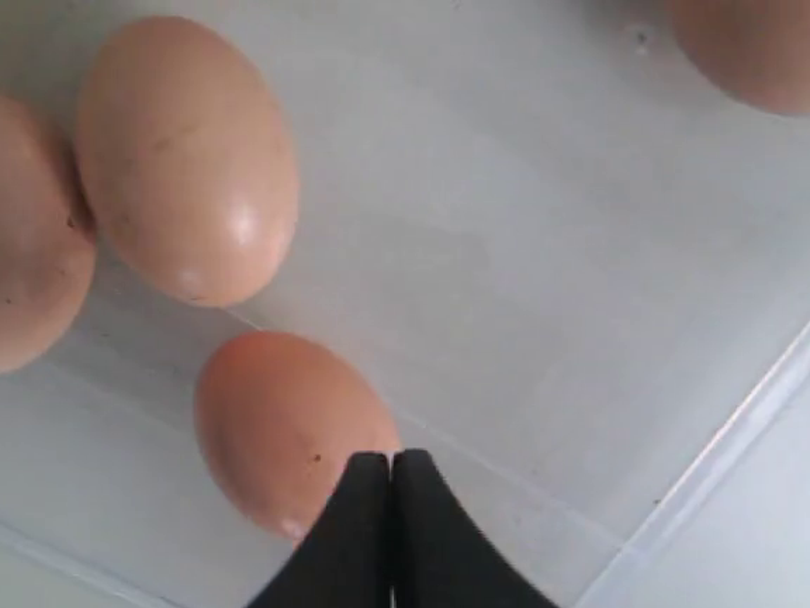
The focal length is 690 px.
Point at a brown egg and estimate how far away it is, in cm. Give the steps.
Pixel: (187, 154)
Opposite edges: (89, 196), (285, 127)
Size in pixels = √((285 - 89)² + (196 - 127)²) = 208 px
Physical size ≈ 4.0 cm
Distance = focal length · physical size / size in pixels = 690 · 4.0 / 208 = 13.3 cm
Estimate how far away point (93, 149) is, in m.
0.130
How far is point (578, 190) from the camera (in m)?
0.188
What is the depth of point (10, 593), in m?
0.197
